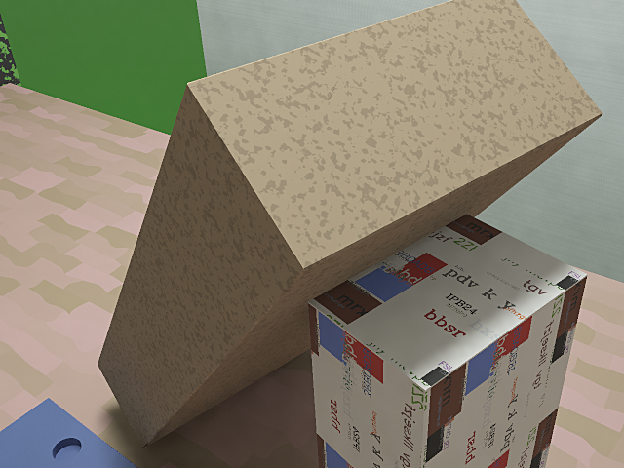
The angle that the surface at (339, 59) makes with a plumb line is 53°.
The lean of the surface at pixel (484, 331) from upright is 90°.
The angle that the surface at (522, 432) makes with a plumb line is 0°.
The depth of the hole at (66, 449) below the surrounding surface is 5mm.
